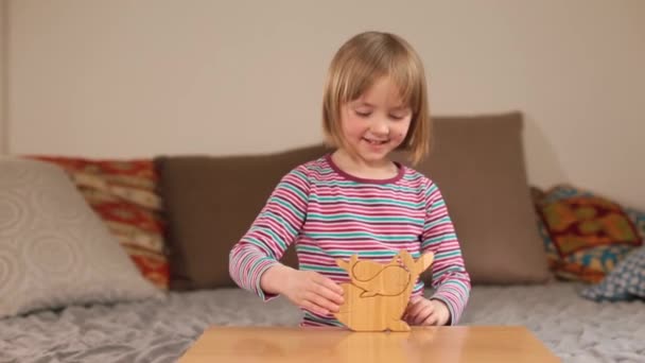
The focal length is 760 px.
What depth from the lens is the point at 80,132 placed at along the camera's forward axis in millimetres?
2354

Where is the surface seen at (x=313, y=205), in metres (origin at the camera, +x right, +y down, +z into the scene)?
(-0.01, 0.04, 1.18)

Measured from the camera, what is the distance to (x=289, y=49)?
238 centimetres

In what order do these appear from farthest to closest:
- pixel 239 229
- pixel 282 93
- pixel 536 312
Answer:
pixel 282 93 > pixel 239 229 > pixel 536 312

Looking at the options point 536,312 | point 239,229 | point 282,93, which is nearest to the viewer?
point 536,312

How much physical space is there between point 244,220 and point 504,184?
735 millimetres

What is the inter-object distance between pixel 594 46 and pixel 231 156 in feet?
3.94

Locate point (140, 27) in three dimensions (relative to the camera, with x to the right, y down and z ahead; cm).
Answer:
(-56, -48, 234)

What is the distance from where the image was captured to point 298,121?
2.38m

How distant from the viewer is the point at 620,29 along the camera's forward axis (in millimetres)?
2406

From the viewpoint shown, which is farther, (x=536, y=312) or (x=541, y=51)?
(x=541, y=51)

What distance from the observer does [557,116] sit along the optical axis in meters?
2.42

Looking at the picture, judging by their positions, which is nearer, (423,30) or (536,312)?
(536,312)

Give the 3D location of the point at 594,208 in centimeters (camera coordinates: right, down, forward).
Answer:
(80, 8, 223)

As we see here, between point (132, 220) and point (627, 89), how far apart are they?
158 cm

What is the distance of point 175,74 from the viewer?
92.9 inches

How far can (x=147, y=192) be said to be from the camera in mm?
2125

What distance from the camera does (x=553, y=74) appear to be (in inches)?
94.8

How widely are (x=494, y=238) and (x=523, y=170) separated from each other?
264mm

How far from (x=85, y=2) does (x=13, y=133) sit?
459 millimetres

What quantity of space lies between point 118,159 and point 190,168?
0.32 m

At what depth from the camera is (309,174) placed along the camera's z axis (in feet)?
3.95
